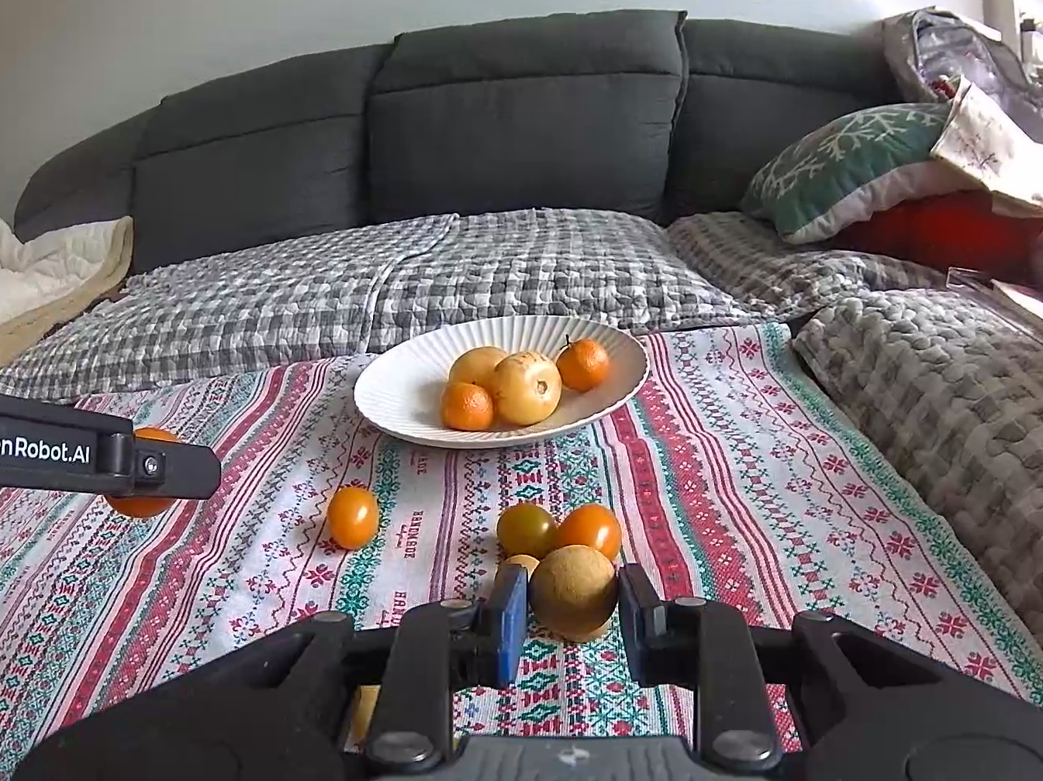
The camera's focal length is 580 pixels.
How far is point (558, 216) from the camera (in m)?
0.90
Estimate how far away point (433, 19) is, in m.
1.00
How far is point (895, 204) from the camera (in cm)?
56.2
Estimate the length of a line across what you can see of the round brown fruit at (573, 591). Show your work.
Physical size ≈ 2.5 cm
Edges: (573, 545), (573, 642)
Size in pixels = 642 - 545 = 97 px
